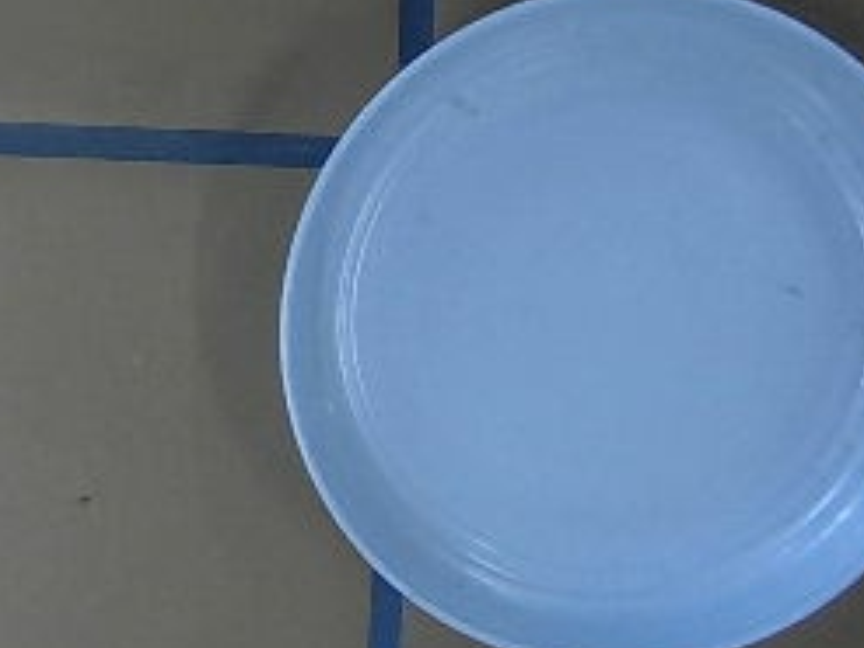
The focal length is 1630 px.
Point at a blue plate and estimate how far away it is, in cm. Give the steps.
Position in the image: (631, 331)
Opposite edges: (522, 4), (735, 645)
Apparent size = √((735 − 522)² + (645 − 4)²) = 675 px
True size ≈ 20.2 cm
Distance = focal length × true size ÷ apparent size = 1630 × 20.2 ÷ 675 = 48.8 cm
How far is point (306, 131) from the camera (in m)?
0.486
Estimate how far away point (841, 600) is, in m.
0.504
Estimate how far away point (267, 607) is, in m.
0.504
